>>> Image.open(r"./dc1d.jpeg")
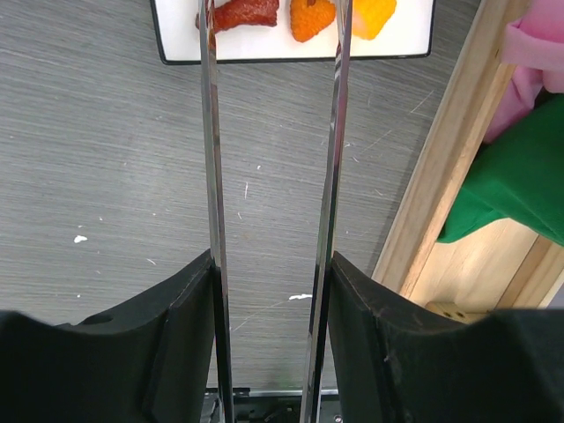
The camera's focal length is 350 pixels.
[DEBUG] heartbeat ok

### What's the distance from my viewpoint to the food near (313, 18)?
around 24.5 cm

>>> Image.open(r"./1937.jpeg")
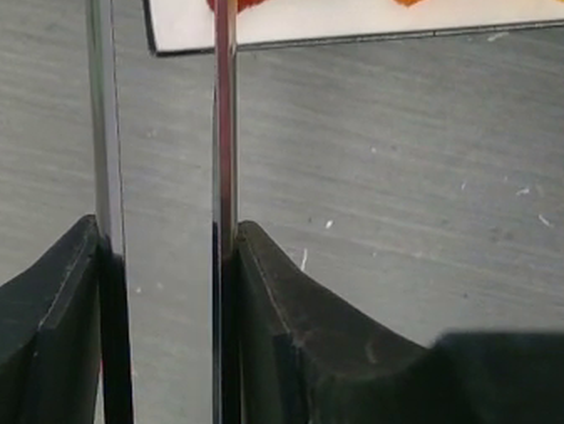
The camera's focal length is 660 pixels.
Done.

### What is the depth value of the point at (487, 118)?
around 30.0 cm

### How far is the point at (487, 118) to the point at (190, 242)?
around 14.8 cm

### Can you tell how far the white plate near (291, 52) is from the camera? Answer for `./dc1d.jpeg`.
around 26.3 cm

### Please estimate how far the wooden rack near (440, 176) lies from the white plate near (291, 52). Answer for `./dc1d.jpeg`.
around 17.7 cm

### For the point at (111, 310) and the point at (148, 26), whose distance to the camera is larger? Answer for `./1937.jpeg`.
the point at (148, 26)

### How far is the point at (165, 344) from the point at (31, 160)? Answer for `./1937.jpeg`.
around 12.1 cm

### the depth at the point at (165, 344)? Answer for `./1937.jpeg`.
around 35.3 cm

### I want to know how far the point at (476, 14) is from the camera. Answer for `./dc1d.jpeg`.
around 30.1 cm

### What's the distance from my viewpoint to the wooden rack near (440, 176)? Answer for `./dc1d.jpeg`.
around 32.2 cm

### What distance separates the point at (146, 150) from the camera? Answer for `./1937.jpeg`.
around 30.8 cm

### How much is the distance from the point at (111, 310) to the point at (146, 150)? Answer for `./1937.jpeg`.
around 19.2 cm

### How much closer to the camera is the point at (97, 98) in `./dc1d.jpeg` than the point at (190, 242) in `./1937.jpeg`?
6.8 cm

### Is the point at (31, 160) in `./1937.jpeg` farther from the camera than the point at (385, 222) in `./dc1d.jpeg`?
no

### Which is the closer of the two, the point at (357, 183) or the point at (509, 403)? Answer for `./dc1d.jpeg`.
the point at (509, 403)

